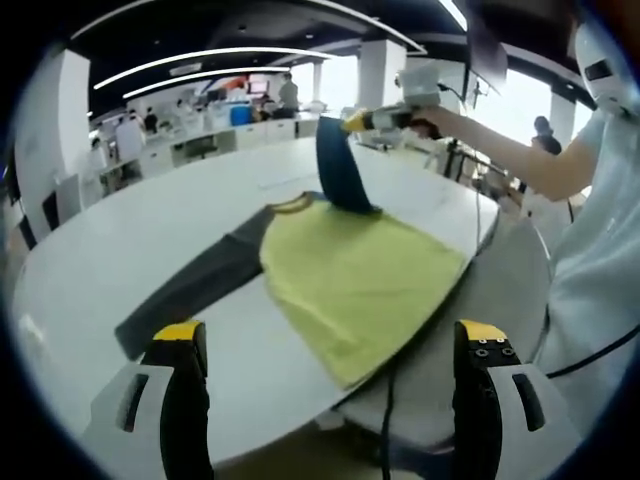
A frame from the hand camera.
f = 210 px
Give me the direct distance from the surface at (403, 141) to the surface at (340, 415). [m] About 3.947 meters
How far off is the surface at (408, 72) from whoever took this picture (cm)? About 24.7 centimeters
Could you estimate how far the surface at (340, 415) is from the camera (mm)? About 175 millimeters
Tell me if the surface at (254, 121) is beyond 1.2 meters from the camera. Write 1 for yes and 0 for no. 1
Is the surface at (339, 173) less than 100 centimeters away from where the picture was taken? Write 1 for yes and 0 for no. 1
